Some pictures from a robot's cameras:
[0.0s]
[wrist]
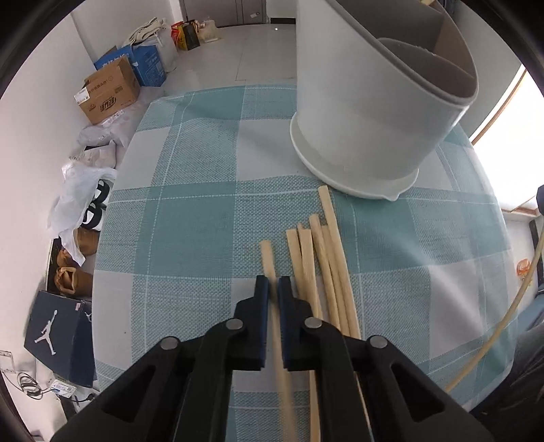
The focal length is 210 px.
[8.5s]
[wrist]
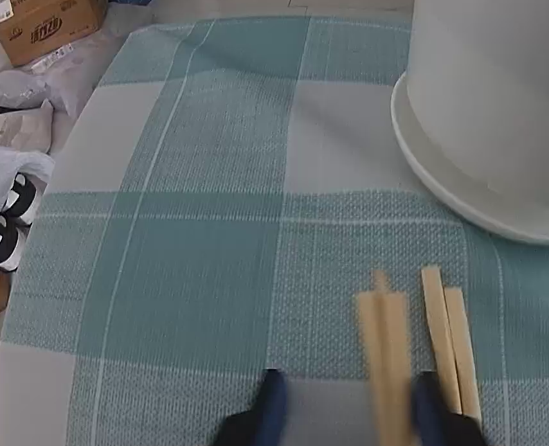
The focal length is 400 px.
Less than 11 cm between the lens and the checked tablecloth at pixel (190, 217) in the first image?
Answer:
No.
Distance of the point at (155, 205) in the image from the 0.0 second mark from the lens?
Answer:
Around 14.3 cm.
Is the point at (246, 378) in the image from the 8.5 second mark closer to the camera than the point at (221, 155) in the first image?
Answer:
Yes.
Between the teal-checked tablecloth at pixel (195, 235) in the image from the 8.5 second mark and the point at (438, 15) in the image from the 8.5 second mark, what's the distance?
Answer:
Around 11.4 cm.
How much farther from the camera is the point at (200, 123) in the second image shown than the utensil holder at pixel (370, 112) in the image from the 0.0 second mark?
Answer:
10.6 cm.
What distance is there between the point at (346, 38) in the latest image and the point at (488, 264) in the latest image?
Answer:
Around 15.1 cm.
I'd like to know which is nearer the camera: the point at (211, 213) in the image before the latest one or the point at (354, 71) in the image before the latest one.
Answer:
The point at (354, 71) in the image before the latest one.
